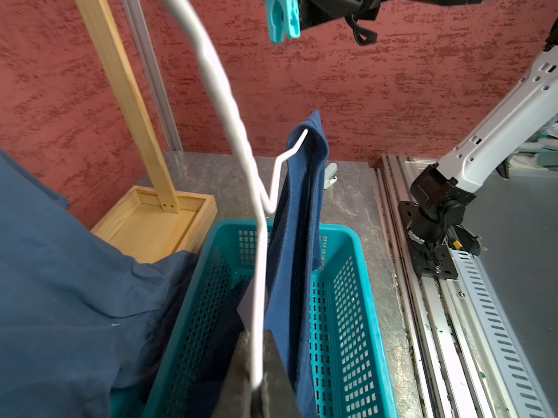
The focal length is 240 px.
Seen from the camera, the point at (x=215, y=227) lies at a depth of 17.1 inches.
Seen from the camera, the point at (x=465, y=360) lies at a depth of 15.3 inches.
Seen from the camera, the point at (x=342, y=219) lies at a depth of 23.6 inches.
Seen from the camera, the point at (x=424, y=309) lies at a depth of 17.5 inches.
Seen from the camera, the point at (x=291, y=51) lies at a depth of 25.3 inches.
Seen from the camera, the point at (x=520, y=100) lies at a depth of 13.8 inches.
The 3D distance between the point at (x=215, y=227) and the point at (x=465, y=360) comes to 17.3 inches.
